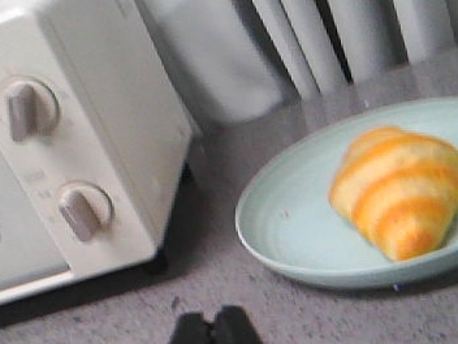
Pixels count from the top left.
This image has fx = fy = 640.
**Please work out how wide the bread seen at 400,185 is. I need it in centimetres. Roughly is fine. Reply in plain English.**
The width of the bread seen at 400,185 is 8cm.

